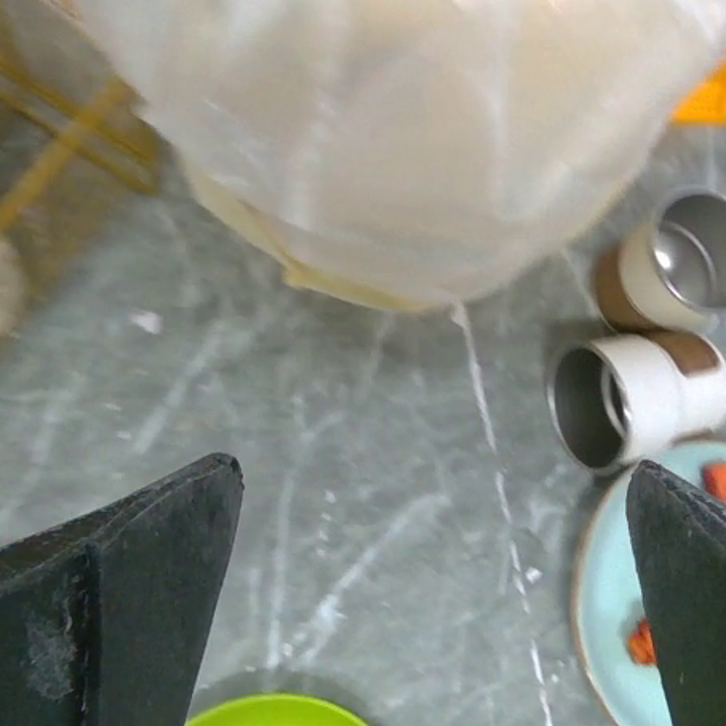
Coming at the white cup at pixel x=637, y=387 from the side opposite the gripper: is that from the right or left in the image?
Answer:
Right.
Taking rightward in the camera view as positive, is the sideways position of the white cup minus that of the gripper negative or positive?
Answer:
Positive.
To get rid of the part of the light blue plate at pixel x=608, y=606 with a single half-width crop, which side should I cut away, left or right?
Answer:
Right.
